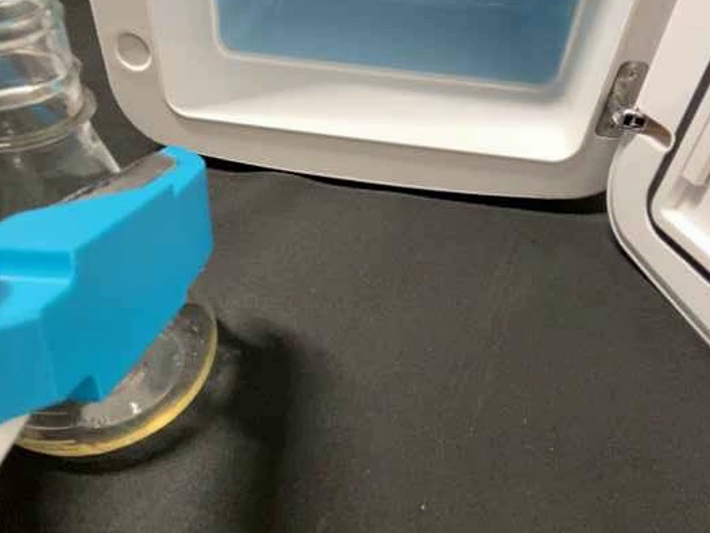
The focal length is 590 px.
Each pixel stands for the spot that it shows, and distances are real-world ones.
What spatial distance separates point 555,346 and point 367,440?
0.287ft

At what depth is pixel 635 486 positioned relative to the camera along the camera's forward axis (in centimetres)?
19.7

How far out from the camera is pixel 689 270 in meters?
0.244

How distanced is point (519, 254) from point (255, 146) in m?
0.144

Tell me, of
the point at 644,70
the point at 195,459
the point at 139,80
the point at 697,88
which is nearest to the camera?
the point at 195,459

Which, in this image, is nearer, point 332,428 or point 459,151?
point 332,428

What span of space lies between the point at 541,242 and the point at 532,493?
0.427ft

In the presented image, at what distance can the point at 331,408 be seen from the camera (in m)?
0.211

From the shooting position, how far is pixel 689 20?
9.07 inches

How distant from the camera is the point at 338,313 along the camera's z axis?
0.245m

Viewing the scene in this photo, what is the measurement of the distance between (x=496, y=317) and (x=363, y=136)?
4.49 inches

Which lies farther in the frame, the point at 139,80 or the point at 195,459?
the point at 139,80

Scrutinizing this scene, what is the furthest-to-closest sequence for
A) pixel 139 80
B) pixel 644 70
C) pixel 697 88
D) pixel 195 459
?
pixel 139 80, pixel 644 70, pixel 697 88, pixel 195 459

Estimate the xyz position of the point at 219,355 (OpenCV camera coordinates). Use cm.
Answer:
(-5.3, 3.5, 22.5)

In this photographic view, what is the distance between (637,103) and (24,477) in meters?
0.275

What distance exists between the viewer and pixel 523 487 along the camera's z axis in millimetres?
194

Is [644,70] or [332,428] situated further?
[644,70]

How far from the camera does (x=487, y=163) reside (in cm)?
29.8

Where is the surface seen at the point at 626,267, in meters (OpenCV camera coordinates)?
(0.122, 0.001, 0.275)

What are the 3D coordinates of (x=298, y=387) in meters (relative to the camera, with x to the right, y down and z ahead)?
(-0.021, 0.045, 0.217)

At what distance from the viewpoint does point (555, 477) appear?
0.197 metres

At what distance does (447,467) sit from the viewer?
19.7 cm
